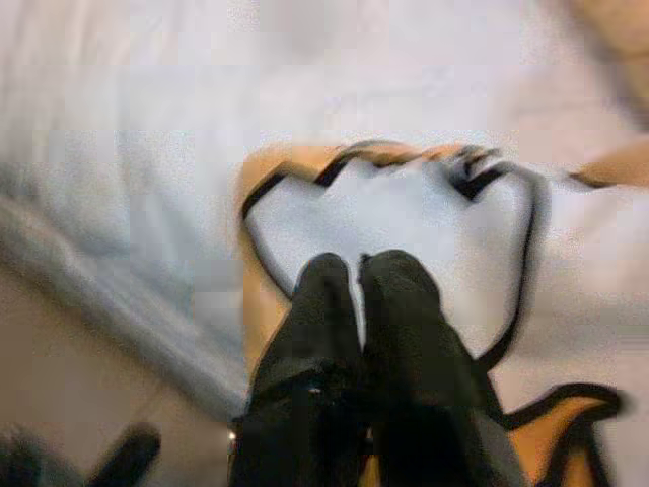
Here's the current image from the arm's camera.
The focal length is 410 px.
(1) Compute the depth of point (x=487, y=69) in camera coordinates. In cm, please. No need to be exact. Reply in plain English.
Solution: From the viewpoint of this photo, point (x=487, y=69) is 23 centimeters away.
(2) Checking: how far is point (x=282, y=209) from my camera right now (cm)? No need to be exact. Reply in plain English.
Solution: Point (x=282, y=209) appears at a camera distance of 16 centimeters.
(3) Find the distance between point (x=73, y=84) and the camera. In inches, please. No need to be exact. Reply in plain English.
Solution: From the lens, point (x=73, y=84) is about 9 inches away.
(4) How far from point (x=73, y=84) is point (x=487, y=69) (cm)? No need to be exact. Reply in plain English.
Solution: distance from point (x=487, y=69) to point (x=73, y=84) is roughly 24 centimeters
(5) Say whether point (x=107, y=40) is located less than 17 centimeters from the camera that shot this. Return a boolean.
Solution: False
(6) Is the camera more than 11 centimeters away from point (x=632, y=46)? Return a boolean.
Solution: True
